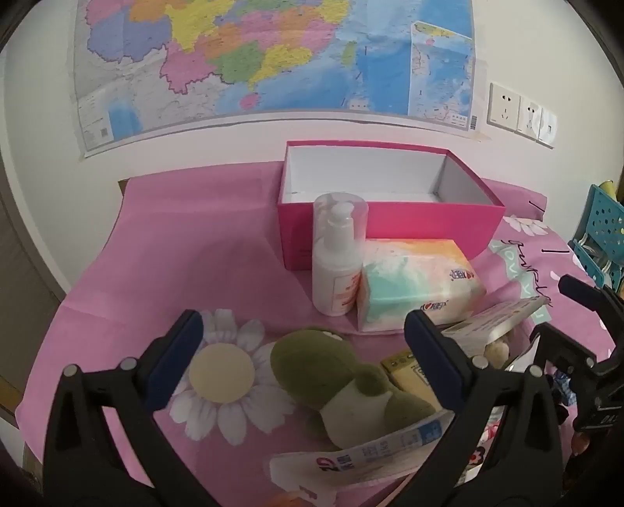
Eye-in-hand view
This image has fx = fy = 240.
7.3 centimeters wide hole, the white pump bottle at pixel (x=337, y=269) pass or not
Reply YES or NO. YES
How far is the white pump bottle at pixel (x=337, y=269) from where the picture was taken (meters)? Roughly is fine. Somewhere near 0.19 meters.
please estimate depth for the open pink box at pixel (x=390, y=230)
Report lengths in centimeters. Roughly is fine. 24 centimeters, roughly.
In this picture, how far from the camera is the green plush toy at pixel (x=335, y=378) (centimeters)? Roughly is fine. 13 centimeters from the camera.
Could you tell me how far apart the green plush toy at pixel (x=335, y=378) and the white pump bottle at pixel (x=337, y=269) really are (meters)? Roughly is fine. roughly 0.09 meters
